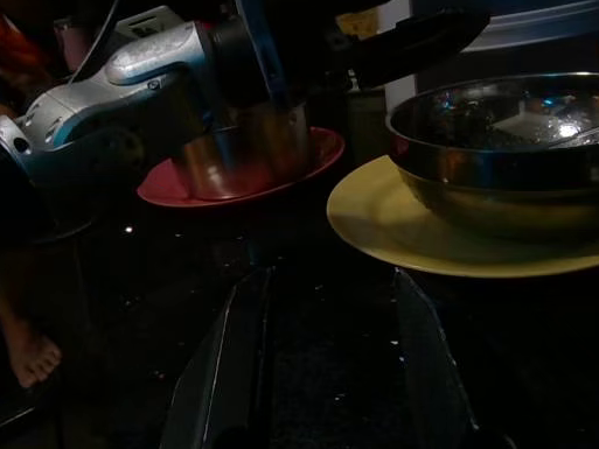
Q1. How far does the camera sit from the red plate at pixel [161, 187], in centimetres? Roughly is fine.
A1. 48 centimetres

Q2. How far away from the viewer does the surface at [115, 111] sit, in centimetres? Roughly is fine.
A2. 22 centimetres

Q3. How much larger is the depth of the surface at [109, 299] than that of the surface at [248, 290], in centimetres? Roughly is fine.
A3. 24 centimetres

